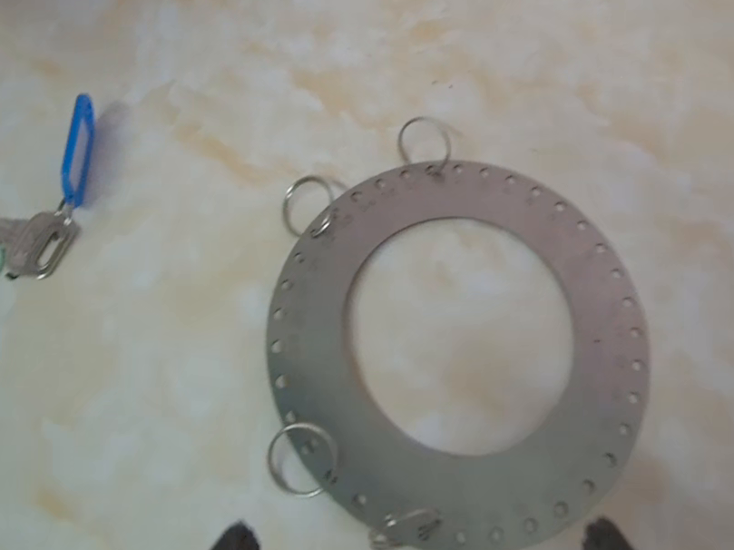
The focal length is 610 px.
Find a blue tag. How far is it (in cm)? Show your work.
Position in the image: (74, 166)
Endpoints: (69, 205), (87, 94)
Apparent size = √((87 - 69)² + (205 - 94)²) = 112 px
Actual size ≈ 4.7 cm
Depth = focal length × actual size / apparent size = 610 × 4.7 / 112 = 25.6 cm
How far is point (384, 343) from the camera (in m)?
0.23
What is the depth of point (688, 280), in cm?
24.0
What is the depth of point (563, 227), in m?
0.25
